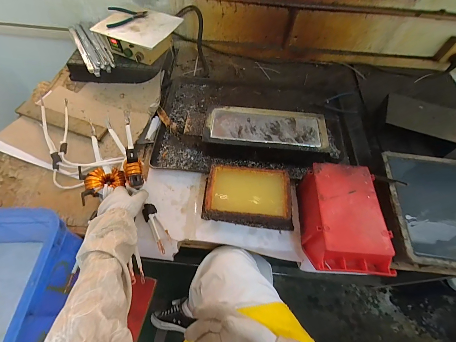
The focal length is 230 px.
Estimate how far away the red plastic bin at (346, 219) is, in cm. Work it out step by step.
Edge pixels: (346, 165), (346, 272)
Physical span across the line of sight ~ 24.3 cm
Span in pixels = 272 - 165 = 107 px
Depth = focal length * physical span / span in pixels = 230 * 24.3 / 107 = 52.2 cm
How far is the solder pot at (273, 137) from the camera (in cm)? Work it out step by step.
Edge pixels: (202, 130), (329, 141)
Physical span across the line of sight ~ 36.9 cm
Span in pixels = sqrt((329 - 202)**2 + (141 - 130)**2) = 127 px
Depth = focal length * physical span / span in pixels = 230 * 36.9 / 127 = 66.8 cm
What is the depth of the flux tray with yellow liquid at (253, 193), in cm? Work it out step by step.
Edge pixels: (204, 193), (291, 201)
Physical span across the line of sight ~ 21.9 cm
Span in pixels = sqrt((291 - 204)**2 + (201 - 193)**2) = 87 px
Depth = focal length * physical span / span in pixels = 230 * 21.9 / 87 = 57.9 cm
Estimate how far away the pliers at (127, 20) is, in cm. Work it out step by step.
Edge pixels: (107, 9), (147, 11)
Physical span across the line of sight ~ 14.1 cm
Span in pixels = sqrt((147 - 107)**2 + (11 - 9)**2) = 40 px
Depth = focal length * physical span / span in pixels = 230 * 14.1 / 40 = 81.1 cm
